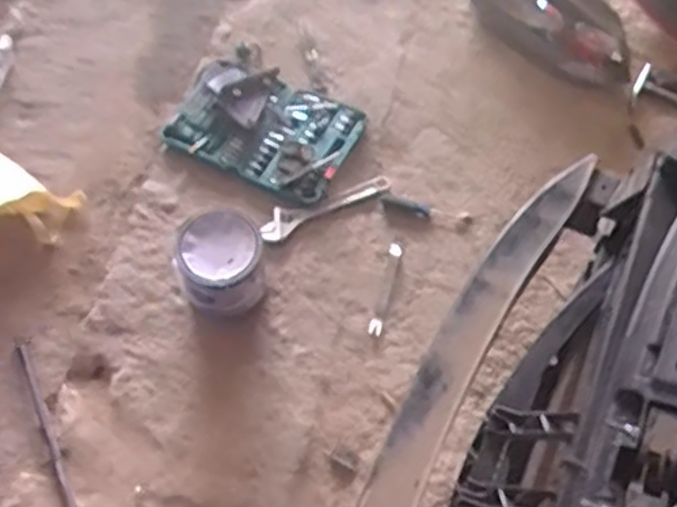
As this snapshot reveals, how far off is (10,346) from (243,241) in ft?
1.772

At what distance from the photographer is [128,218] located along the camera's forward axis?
170.8cm

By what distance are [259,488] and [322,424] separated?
0.163 m

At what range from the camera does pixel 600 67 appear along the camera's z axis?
6.295 feet

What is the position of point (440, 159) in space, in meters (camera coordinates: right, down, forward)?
(0.226, -0.211, 1.775)

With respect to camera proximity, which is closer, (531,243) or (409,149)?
(531,243)

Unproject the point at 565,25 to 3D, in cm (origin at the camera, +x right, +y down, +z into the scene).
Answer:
(55.8, -56.5, 196.0)

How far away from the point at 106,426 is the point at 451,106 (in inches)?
40.27

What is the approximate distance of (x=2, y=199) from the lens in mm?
1623

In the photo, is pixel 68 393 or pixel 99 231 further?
pixel 99 231

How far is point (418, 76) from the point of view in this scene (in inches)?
74.84

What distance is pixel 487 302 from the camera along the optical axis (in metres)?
1.020

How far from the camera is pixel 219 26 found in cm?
199.7

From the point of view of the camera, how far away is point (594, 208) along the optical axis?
3.581ft

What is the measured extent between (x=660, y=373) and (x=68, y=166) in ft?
5.339

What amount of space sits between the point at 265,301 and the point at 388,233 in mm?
305

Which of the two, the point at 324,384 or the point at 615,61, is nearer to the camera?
the point at 324,384

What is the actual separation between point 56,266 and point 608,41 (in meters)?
1.386

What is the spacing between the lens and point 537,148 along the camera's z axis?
1.771 m

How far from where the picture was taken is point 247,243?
4.778 feet

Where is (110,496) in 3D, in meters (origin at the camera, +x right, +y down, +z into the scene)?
(-0.392, 0.418, 1.369)

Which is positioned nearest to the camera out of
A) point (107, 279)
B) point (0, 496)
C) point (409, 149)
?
point (0, 496)

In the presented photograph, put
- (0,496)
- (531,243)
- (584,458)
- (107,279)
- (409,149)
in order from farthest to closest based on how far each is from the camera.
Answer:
1. (409,149)
2. (107,279)
3. (0,496)
4. (531,243)
5. (584,458)
